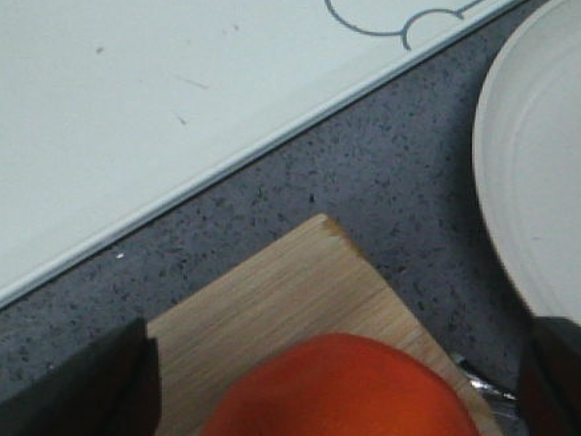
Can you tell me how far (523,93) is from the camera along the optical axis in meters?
0.24

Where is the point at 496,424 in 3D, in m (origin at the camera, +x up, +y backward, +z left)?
(-0.056, -0.177, -0.056)

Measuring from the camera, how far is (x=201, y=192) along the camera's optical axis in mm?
226

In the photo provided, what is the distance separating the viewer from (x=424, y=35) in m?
0.25

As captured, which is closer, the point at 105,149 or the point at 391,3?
the point at 105,149

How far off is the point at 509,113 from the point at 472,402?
0.361 feet

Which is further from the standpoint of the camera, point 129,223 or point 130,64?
point 130,64

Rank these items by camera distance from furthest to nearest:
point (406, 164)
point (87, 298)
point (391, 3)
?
point (391, 3) → point (406, 164) → point (87, 298)

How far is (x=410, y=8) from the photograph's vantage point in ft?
0.85

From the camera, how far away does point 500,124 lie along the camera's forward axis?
0.761 feet

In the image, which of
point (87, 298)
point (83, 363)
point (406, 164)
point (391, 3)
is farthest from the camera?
point (391, 3)

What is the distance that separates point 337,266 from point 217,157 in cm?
6.0

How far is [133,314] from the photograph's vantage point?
0.20 meters

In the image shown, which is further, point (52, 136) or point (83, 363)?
point (52, 136)

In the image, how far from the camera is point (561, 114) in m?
0.24

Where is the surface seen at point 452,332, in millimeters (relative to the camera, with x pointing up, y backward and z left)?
(-36, -202, -51)

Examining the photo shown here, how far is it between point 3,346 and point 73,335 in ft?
0.07

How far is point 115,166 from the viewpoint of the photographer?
0.739 feet

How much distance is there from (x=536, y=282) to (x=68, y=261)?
14.6 centimetres

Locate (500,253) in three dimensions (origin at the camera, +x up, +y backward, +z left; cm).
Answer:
(-1.0, -19.1, -6.2)

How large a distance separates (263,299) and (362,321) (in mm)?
30

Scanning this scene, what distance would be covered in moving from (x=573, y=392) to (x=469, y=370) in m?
0.10

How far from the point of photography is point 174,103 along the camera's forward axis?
23.7cm
